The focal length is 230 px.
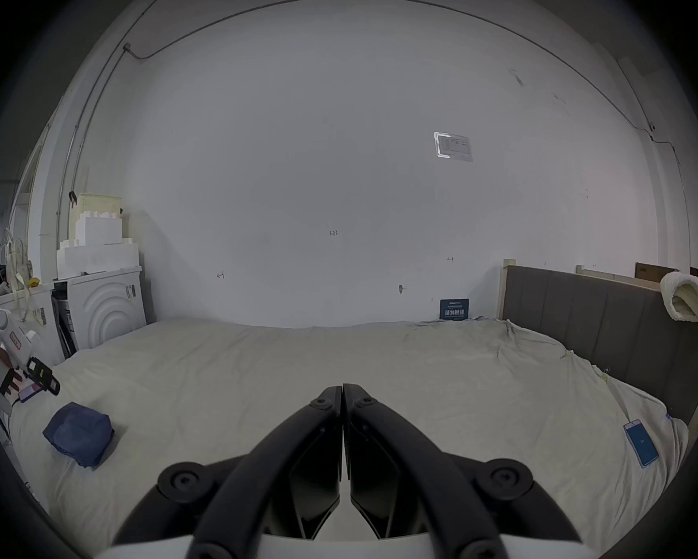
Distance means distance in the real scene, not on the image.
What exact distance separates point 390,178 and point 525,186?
0.886 meters

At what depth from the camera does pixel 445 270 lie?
1118 mm

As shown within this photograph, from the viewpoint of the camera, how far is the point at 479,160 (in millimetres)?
1042

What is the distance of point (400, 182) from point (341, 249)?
0.459m

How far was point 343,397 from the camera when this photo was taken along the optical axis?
9.6 cm

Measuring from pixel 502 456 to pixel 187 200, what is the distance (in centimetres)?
170.6

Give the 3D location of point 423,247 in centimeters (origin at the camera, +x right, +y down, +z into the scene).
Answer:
(37.8, -16.4, 110.7)

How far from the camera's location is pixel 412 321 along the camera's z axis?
1146 mm

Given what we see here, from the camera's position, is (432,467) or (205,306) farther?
(205,306)

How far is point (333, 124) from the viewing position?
1.031 m

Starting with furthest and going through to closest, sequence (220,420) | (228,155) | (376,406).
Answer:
(228,155) → (220,420) → (376,406)

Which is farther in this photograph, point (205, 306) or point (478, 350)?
point (205, 306)

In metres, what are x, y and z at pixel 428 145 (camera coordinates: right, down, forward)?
(0.433, -0.731, 1.040)

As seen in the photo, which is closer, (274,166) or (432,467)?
(432,467)

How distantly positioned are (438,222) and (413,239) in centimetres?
16.2

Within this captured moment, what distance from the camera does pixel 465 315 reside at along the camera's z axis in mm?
1143

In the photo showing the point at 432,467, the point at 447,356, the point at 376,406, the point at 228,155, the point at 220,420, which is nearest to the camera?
the point at 432,467

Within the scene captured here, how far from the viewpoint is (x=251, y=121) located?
102.3cm

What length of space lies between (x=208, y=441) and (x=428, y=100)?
170.6 cm

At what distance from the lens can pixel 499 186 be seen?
1.057 m

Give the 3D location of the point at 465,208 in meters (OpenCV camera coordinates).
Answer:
(0.627, -0.389, 1.079)

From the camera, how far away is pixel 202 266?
1125 mm

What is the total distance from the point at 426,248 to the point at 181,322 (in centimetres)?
139.7
